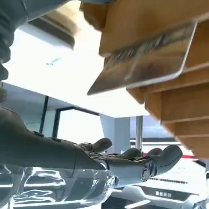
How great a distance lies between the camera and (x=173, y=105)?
0.518 ft

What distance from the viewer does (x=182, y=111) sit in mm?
149

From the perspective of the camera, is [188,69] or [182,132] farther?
[182,132]

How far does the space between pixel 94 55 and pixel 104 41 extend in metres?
0.16

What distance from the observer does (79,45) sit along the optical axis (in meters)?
0.26

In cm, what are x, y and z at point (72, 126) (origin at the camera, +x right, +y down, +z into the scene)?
(-55.9, 40.2, 348.8)

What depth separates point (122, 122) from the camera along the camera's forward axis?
1527mm

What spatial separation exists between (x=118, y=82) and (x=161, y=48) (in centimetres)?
2.5

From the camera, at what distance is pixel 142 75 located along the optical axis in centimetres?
7.8

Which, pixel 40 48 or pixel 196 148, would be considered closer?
pixel 196 148

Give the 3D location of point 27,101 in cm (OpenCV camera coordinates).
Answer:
(-122.6, -5.2, 329.0)

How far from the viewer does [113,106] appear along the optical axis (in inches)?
21.80

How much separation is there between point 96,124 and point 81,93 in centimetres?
337.4

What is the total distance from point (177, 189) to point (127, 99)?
6.29 m

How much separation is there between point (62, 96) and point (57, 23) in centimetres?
28.6

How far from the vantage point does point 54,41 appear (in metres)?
0.22

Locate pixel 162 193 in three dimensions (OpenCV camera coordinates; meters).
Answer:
(1.888, 2.944, 5.900)

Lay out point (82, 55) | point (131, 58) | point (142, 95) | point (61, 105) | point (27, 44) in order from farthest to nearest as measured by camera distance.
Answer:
point (61, 105) → point (82, 55) → point (27, 44) → point (142, 95) → point (131, 58)

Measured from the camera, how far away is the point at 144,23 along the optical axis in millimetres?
102

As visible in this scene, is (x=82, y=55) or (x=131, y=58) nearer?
(x=131, y=58)

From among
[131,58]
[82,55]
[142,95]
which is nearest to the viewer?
[131,58]

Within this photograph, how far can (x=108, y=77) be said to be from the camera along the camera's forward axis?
0.326 ft

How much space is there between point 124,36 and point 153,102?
70 millimetres
